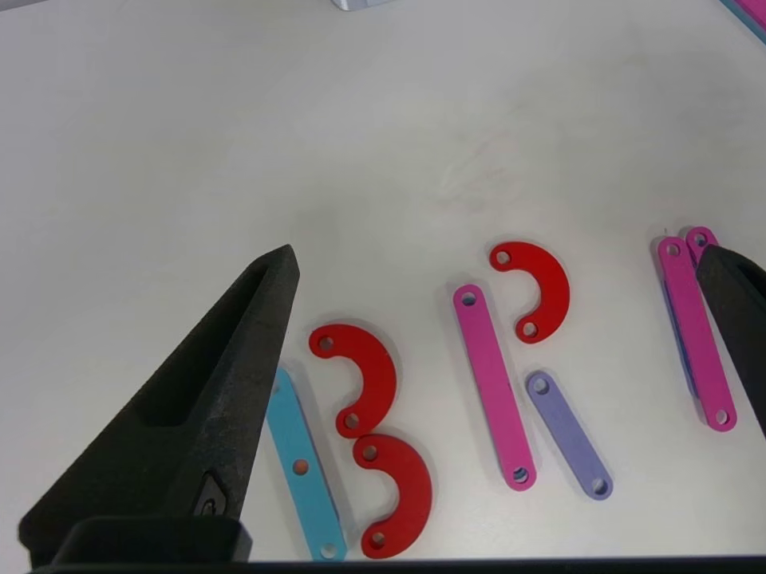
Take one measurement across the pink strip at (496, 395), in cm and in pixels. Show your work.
Real size ≈ 13.2 cm
Endpoints: (464, 285), (524, 489)
Size in pixels = √((524 - 464)² + (489 - 285)²) = 213 px
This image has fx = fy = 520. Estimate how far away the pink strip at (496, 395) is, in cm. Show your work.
Depth = focal length × real size / size in pixels = 520 × 13.2 / 213 = 32.2 cm
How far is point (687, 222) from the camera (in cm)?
36.1
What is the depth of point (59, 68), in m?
0.35
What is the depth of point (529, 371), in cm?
33.4
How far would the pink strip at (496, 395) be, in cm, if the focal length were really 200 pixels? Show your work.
Depth = focal length × real size / size in pixels = 200 × 13.2 / 213 = 12.4 cm
